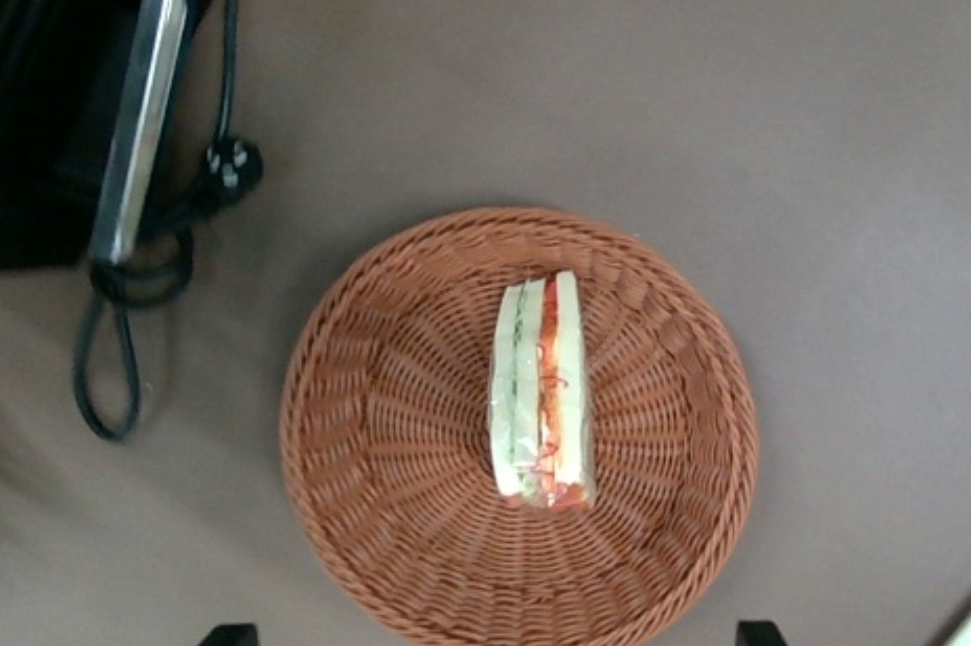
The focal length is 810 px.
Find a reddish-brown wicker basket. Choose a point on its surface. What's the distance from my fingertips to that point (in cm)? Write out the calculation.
Where the fingertips would meet: pixel (542, 625), depth ≈ 16.3 cm
Reddish-brown wicker basket: pixel (486, 584), depth ≈ 55.5 cm
Ahead = object depth - fingertip depth = 55.5 - 16.3 = 39.2 cm
Right of the fingertips ≈ -6.7 cm
Down from the fingertips ≈ 9.7 cm
Total distance = √(ahead² + right² + down²) = √(39.2² + (-6.7)² + 9.7²) = 40.9 cm
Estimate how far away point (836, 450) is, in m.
0.54
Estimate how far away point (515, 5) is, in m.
0.50
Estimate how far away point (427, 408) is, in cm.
54.0
